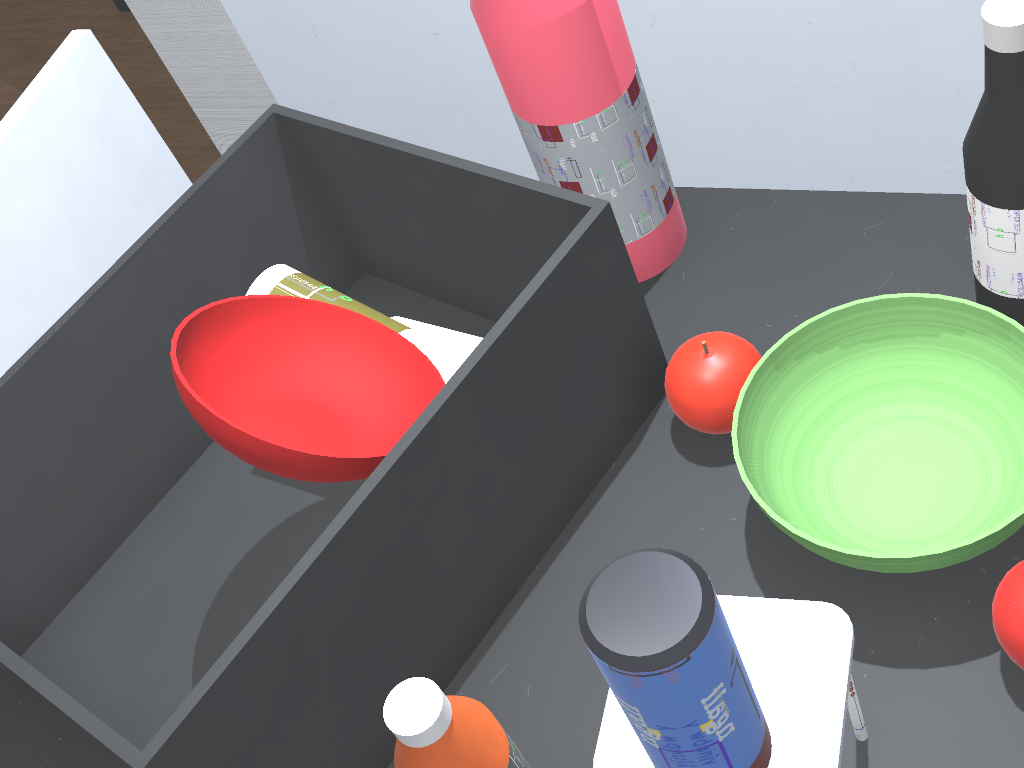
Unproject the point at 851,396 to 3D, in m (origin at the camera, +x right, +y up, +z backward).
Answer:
(0.210, -0.008, -0.842)

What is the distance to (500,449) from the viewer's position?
787mm

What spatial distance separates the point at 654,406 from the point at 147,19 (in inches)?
62.84

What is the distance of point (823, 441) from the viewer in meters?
0.84

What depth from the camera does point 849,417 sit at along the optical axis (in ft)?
2.76

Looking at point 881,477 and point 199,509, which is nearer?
point 881,477

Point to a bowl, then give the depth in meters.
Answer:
(889, 432), 0.832 meters

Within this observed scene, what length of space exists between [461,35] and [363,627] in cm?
60.5

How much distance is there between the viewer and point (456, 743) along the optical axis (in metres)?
0.65

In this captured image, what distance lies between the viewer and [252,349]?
2.746ft

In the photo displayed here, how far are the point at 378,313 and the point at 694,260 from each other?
24.2 centimetres

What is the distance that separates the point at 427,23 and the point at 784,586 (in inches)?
24.13

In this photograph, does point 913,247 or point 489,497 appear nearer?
point 489,497

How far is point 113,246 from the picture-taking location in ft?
3.93

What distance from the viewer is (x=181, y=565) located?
3.105ft

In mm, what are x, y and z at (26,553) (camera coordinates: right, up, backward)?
(-326, -114, -916)

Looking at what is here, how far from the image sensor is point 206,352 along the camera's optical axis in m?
0.81

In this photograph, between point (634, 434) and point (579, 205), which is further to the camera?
point (634, 434)
